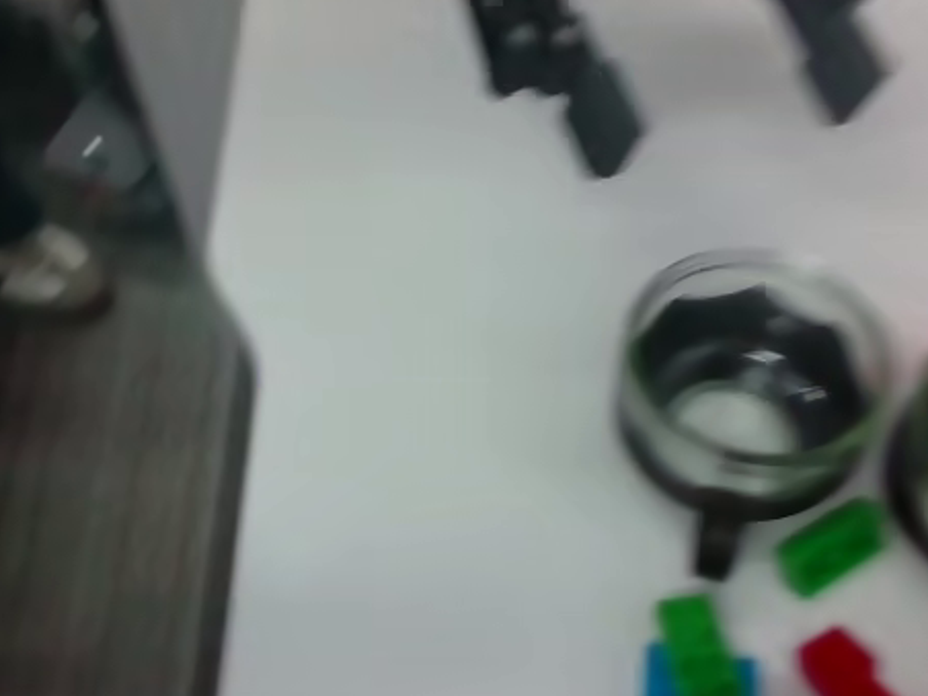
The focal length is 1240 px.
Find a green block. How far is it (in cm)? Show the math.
Pixel: (838, 540)
Endpoints: (817, 521), (850, 570)
Apparent size = sqrt((850 - 817)**2 + (570 - 521)**2) = 59 px
Real size ~ 1.7 cm
Distance = focal length * real size / apparent size = 1240 * 1.7 / 59 = 35.7 cm
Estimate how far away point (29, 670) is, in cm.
123.5
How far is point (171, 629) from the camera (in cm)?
125.0
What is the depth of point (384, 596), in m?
0.381
